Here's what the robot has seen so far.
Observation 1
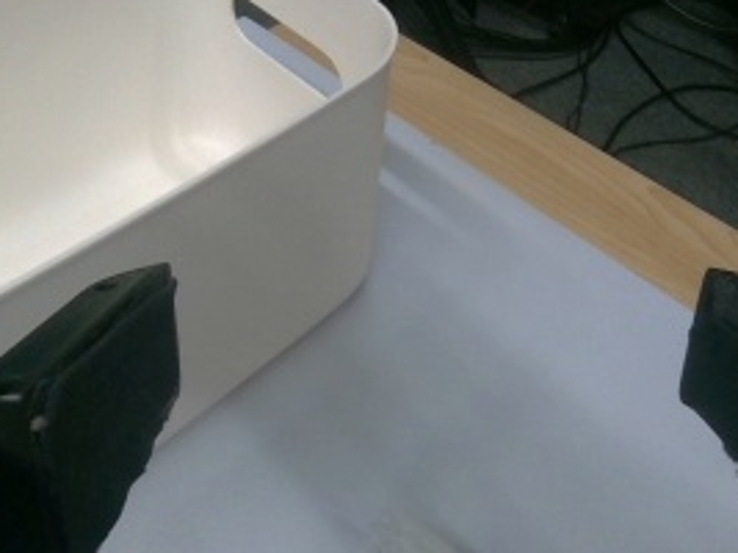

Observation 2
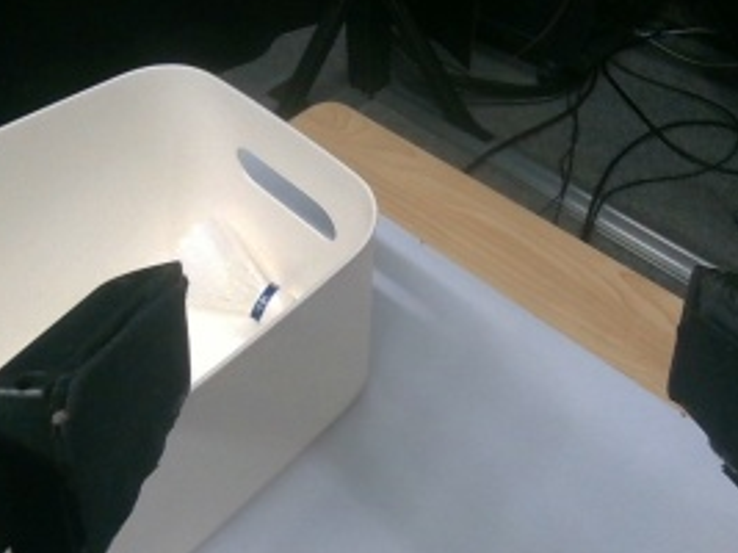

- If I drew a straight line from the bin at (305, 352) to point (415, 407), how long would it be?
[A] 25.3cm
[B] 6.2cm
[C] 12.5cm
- C
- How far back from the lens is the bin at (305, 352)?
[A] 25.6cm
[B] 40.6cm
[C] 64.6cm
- A
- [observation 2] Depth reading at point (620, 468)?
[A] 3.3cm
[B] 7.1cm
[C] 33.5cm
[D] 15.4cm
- C
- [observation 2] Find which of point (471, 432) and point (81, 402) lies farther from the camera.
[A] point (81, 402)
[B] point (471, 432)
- B
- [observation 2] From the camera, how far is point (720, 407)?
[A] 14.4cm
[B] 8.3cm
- B
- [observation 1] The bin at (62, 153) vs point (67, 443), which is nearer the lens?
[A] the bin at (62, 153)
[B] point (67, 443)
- B
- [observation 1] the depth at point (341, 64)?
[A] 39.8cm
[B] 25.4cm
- B
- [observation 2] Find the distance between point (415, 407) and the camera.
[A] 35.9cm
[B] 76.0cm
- A
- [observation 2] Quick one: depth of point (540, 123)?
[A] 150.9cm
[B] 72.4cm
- A
